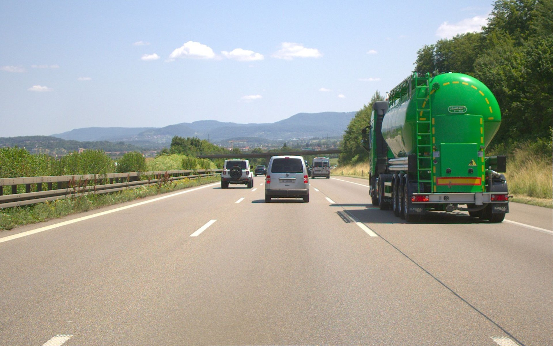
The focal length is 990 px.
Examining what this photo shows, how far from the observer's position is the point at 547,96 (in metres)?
61.3

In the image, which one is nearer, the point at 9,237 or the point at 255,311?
the point at 255,311

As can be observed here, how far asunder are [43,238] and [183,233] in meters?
3.03

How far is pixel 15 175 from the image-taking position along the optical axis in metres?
28.5

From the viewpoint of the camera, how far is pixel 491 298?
10999mm

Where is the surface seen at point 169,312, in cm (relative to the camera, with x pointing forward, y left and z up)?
(992, 106, -143)

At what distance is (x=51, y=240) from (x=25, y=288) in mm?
7331

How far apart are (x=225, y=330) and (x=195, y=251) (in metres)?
7.92

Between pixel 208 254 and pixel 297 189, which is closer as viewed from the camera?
pixel 208 254

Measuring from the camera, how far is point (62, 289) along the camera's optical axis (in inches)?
459

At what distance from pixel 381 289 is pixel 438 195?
11949 mm

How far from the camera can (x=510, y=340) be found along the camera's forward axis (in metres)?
8.38

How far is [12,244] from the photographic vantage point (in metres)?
18.0

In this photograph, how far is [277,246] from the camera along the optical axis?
17.8 m

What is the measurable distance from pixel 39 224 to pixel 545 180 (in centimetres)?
2751

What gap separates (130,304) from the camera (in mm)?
10383

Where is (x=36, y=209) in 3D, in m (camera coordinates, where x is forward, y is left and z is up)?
(24.78, 5.99, -0.99)

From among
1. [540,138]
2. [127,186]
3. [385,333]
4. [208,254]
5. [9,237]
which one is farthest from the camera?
[540,138]

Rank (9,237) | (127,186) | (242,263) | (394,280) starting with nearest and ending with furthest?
(394,280) → (242,263) → (9,237) → (127,186)

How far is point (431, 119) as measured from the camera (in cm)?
2397

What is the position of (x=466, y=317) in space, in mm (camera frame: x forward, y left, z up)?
(9792, -1906, -1452)

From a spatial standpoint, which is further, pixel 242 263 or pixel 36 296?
pixel 242 263

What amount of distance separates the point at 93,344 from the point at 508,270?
24.6 feet
